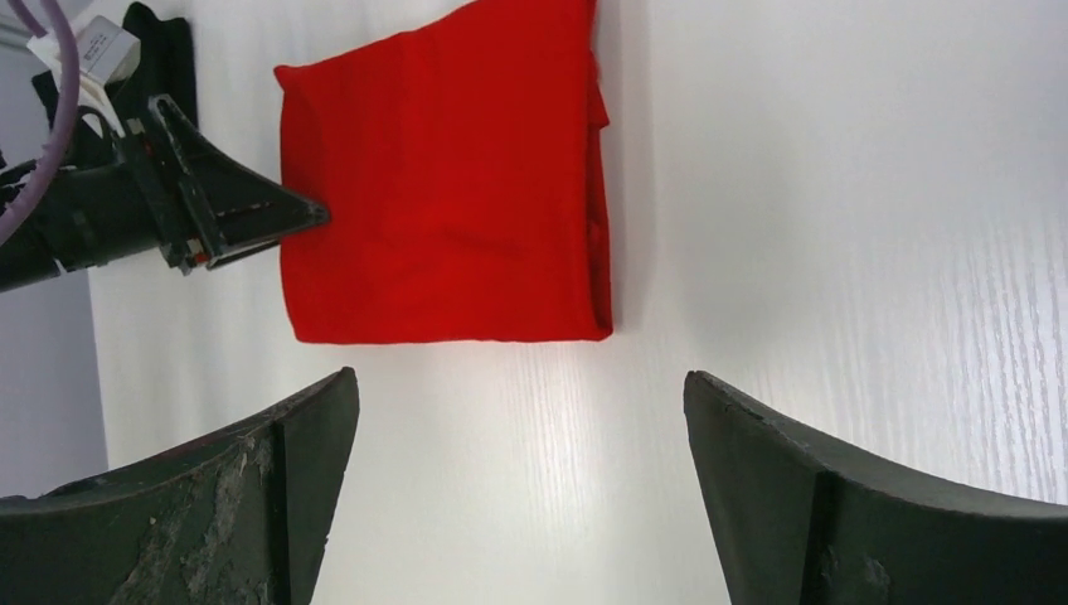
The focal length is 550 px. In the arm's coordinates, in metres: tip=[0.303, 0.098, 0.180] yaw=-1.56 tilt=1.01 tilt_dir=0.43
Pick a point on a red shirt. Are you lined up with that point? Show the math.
Red shirt: at (441, 190)
Where the gripper would land if lowered vertically: (693, 351)
Error right in the picture: about -0.165 m
Error up in the picture: about 0.101 m
Picture right, in the arm's axes = (cos(yaw), sin(yaw)) = (cos(-1.56), sin(-1.56)) = (0.011, -1.000)
Picture up, in the arm's axes = (-sin(yaw), cos(yaw)) = (1.000, 0.011)
Move = error right * picture right + error up * picture up = -0.165 * (0.011, -1.000) + 0.101 * (1.000, 0.011) = (0.099, 0.166) m
New position = tip + move = (0.303, 0.098) + (0.099, 0.166) = (0.402, 0.264) m
Distance to move = sqrt(0.099^2 + 0.166^2) = 0.193 m
Lined up (within 0.02 m)? 0.193 >= 0.02, so no
